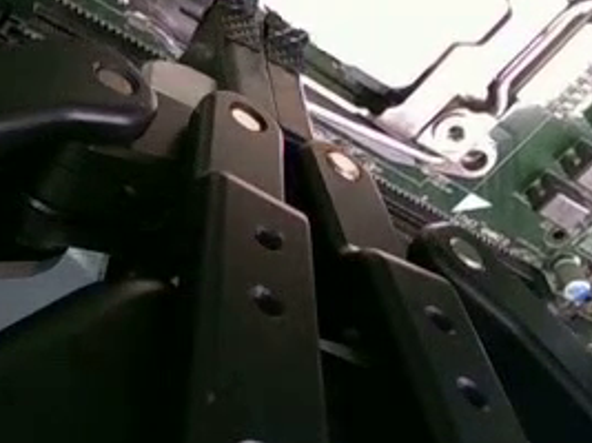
Which object, pixel (409, 218) or pixel (446, 291), has more distance to the camera?

pixel (409, 218)

Could you check which is nearer to the camera, pixel (149, 32) or pixel (200, 264)?

pixel (200, 264)

What's the distance to pixel (382, 277) from the camera position?

99 millimeters

the depth at pixel (573, 182)?

200 millimeters

Give the depth of pixel (3, 262) relative to the camera.

103 millimeters

